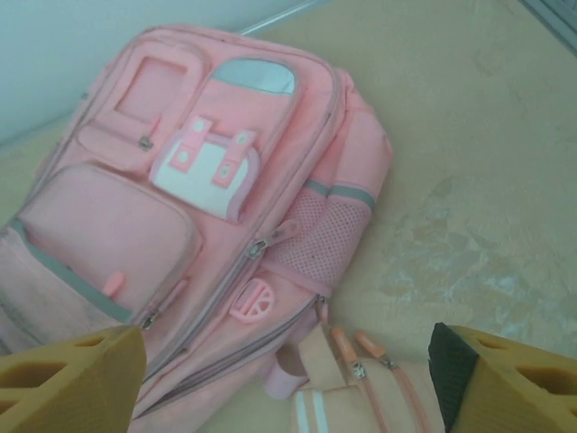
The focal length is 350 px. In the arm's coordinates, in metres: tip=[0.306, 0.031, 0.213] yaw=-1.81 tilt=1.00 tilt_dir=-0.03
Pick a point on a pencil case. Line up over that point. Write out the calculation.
Pencil case: pixel (361, 392)
Spot straight below the gripper: (373, 387)
Offset right in the image ≈ -0.010 m
Offset up in the image ≈ -0.002 m
Image right, in the arm's axes = (cos(yaw), sin(yaw)) = (cos(-1.81), sin(-1.81)) = (-0.237, -0.972)
Image up, in the arm's axes = (-sin(yaw), cos(yaw)) = (0.972, -0.237)
Move = offset right × image right + offset up × image up = -0.010 × (-0.237, -0.972) + (-0.002) × (0.972, -0.237) = (0.000, 0.010) m
New position = tip + move = (0.306, 0.031) + (0.000, 0.010) = (0.306, 0.041) m
Distance to move = √(0.000² + 0.010²) = 0.010 m
Lined up already (within 0.02 m)? 0.010 < 0.02, so yes
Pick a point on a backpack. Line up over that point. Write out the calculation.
Backpack: pixel (217, 199)
Spot straight below the gripper: (373, 387)
Offset right in the image ≈ -0.110 m
Offset up in the image ≈ 0.145 m
Image right, in the arm's axes = (cos(yaw), sin(yaw)) = (cos(-1.81), sin(-1.81)) = (-0.237, -0.972)
Image up, in the arm's axes = (-sin(yaw), cos(yaw)) = (0.972, -0.237)
Move = offset right × image right + offset up × image up = -0.110 × (-0.237, -0.972) + 0.145 × (0.972, -0.237) = (0.167, 0.073) m
New position = tip + move = (0.306, 0.031) + (0.167, 0.073) = (0.473, 0.104) m
Distance to move = √(0.167² + 0.073²) = 0.182 m
Lined up already (within 0.02 m)? 0.182 ≥ 0.02, so no
